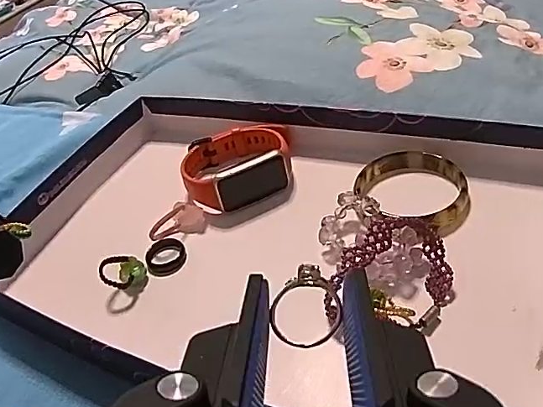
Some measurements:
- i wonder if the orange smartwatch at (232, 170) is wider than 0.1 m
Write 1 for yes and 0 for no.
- 0
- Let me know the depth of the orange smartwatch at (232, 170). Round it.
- 28 cm
